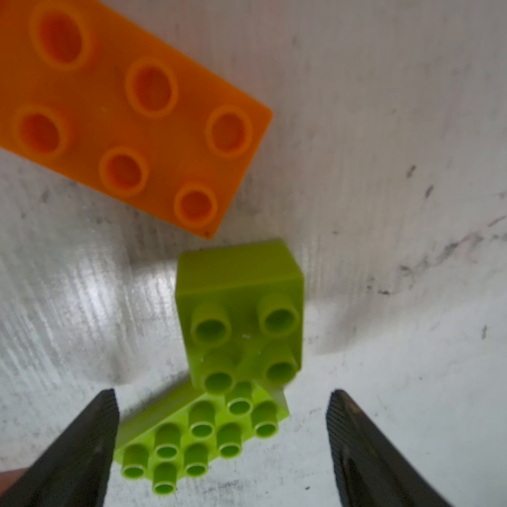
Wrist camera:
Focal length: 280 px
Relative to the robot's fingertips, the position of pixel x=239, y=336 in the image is higher.
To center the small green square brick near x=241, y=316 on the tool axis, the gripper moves 0.5 centimeters to the right and 4.2 centimeters up.
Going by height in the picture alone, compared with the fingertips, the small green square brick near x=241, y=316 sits higher.
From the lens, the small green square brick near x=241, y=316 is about 7.1 centimeters away.
